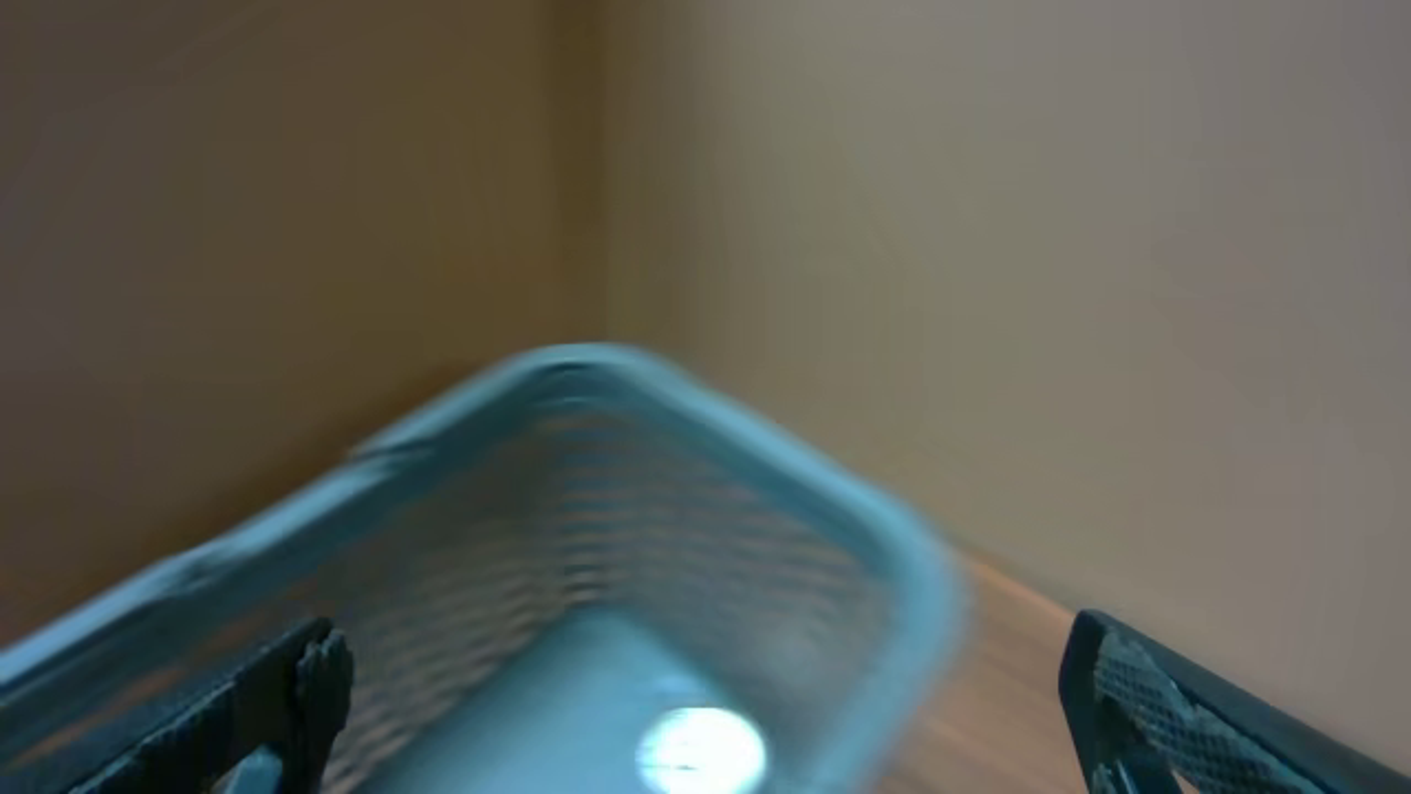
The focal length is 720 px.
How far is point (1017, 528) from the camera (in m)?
0.692
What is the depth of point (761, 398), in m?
0.813
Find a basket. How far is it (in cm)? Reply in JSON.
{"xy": [589, 561], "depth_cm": 56.9}
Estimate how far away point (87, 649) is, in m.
0.311
